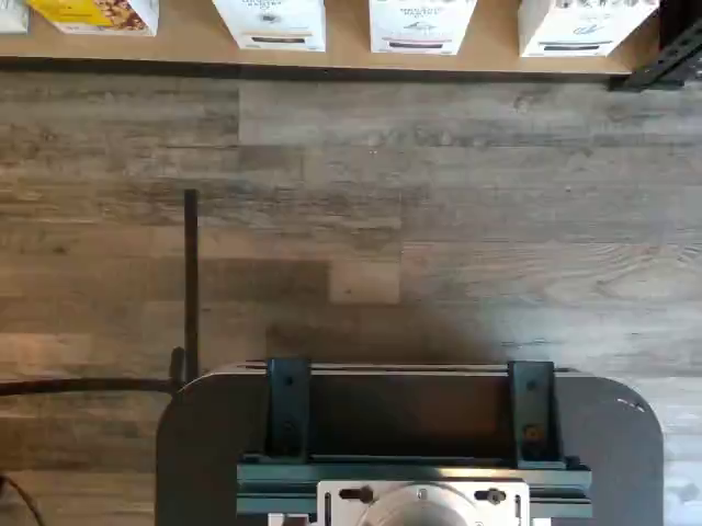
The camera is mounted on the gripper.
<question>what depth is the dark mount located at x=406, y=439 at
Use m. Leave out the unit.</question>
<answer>0.648</answer>
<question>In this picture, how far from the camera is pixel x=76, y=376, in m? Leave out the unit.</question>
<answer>0.997</answer>
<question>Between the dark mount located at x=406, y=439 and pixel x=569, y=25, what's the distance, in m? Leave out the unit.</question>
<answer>0.525</answer>
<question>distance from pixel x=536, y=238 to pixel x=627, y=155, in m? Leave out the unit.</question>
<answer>0.181</answer>
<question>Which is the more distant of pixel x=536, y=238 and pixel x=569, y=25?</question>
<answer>pixel x=536, y=238</answer>
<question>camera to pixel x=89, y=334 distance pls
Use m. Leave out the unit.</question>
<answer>0.998</answer>
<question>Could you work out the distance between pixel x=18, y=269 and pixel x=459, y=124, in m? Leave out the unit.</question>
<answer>0.697</answer>
